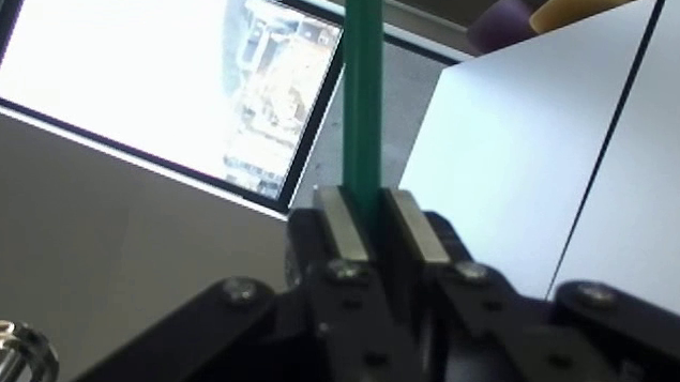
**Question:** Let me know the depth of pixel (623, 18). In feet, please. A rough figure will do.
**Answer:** 6ft

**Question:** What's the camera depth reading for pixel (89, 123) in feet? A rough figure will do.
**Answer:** 12ft

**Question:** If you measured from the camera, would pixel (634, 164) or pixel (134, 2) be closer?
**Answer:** pixel (634, 164)

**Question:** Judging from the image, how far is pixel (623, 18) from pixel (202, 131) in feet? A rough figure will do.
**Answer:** 7ft

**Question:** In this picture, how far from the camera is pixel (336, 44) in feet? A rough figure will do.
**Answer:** 12ft

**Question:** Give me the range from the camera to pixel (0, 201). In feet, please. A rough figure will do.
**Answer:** 11ft

